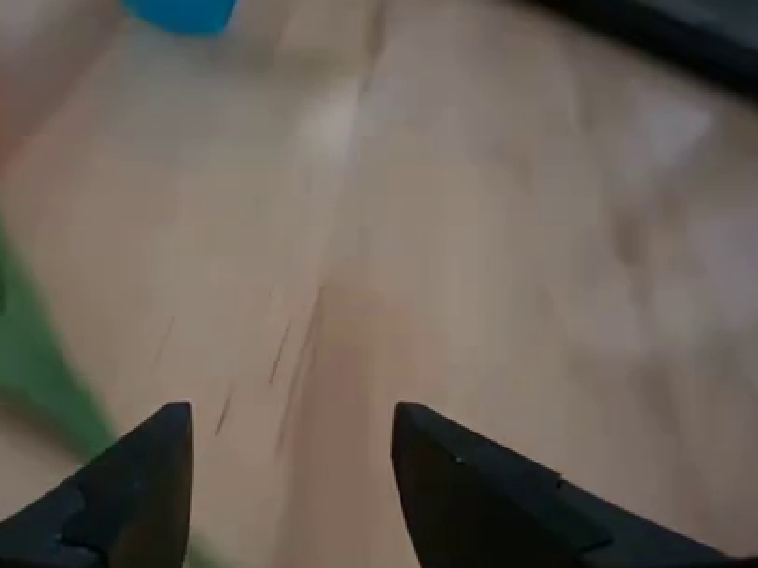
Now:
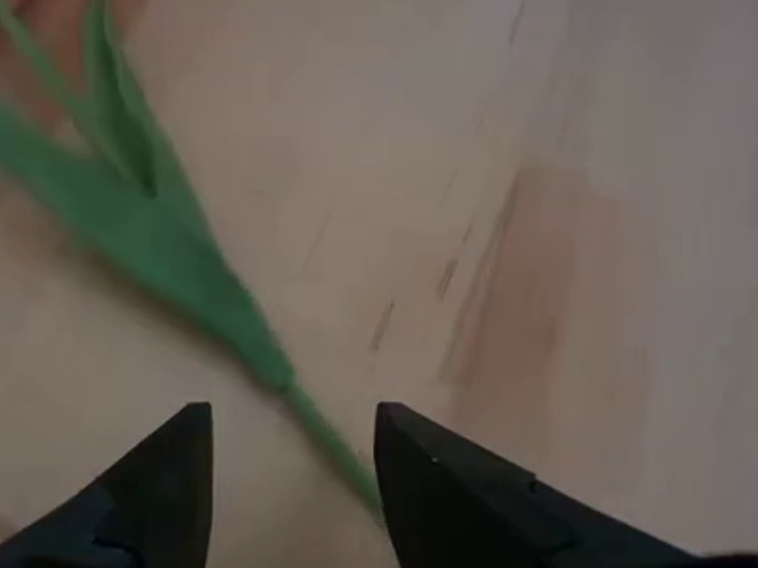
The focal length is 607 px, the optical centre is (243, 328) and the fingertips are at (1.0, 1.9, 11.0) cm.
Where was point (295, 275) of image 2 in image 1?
[140, 376]
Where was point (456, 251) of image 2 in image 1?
[278, 349]
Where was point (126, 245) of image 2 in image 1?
out of view
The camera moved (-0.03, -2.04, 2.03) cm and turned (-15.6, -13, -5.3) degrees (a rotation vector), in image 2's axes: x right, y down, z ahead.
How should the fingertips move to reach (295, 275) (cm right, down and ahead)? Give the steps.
In image 1: (140, 376)
Lens distortion: small
With the camera's turn undone = (140, 376) rotated by (15.6, 13, 5.3) degrees = (283, 206)
Shift in y = 206 - 275 = -69 px
Pixels from centre = 206 - 328 = -122 px
Depth = (focal length * move down - pixels from centre * move ahead) / shift = (607 * (-2.04) - (-122) * 2.03) / (-69) = (-1238.28 - (-247.66)) / (-69) = -990.62 / (-69) = 14.4 cm
Right of the camera = (x - centre x) * depth / focal length = (295 - 243) * 14.4 / 607 = 1.2 cm
Down from the camera = (y - centre y) * depth / focal length = (275 - 328) * 14.4 / 607 = -1.3 cm
From the fingertips = (right, down, depth) - fingertips = (1.2, -1.3, 14.4) - (1.0, 1.9, 11.0) = (0.2, -3.2, 3.4) cm
Between the fingers? no
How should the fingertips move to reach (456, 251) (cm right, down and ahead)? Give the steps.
In image 1: (278, 349)
Lens distortion: small
With the camera's turn undone = (278, 349) rotated by (15.6, 13, 5.3) degrees = (430, 188)
Shift in y = 188 - 251 = -63 px
Pixels from centre = 188 - 328 = -140 px
Depth = (focal length * move down - pixels from centre * move ahead) / shift = (607 * (-2.04) - (-140) * 2.03) / (-63) = (-1238.28 - (-284.2)) / (-63) = -954.08 / (-63) = 15.1 cm
Right of the camera = (x - centre x) * depth / focal length = (456 - 243) * 15.1 / 607 = 5.3 cm
Down from the camera = (y - centre y) * depth / focal length = (251 - 328) * 15.1 / 607 = -1.9 cm
From the fingertips = (right, down, depth) - fingertips = (5.3, -1.9, 15.1) - (1.0, 1.9, 11.0) = (4.3, -3.8, 4.1) cm
Between the fingers? no
